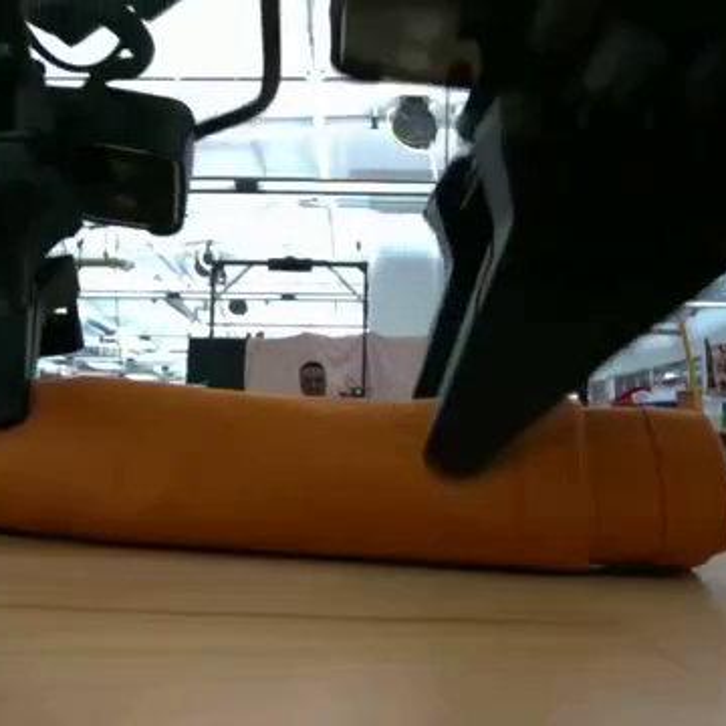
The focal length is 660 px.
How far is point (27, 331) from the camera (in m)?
0.22
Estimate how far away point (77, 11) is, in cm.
26.1
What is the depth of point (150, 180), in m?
0.26
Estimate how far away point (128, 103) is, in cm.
25.0
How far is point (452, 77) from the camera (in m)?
0.20
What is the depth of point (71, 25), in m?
0.27
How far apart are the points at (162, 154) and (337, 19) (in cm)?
10.6
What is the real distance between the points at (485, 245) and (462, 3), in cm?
7.3
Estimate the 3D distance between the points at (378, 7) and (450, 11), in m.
0.02
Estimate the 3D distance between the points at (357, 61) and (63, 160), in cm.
12.5
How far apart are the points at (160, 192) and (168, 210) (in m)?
0.01
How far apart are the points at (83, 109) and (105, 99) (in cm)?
1.0
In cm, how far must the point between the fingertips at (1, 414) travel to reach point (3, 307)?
3.3
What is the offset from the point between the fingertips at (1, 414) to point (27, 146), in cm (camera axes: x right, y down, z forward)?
-0.2, -8.9, 2.1
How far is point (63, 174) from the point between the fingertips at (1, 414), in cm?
10.4
